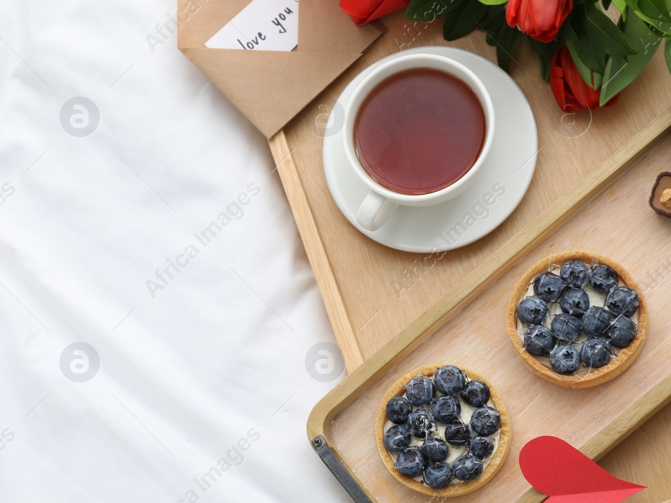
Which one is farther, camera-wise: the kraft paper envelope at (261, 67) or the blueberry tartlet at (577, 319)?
The kraft paper envelope.

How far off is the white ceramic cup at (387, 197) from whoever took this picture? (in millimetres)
670 millimetres.

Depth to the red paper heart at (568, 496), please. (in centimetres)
62.9 centimetres.

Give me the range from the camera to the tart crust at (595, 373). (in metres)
0.640 metres.

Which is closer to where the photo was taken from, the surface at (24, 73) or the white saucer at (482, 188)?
The white saucer at (482, 188).

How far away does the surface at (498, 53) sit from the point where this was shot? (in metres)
0.714 metres.

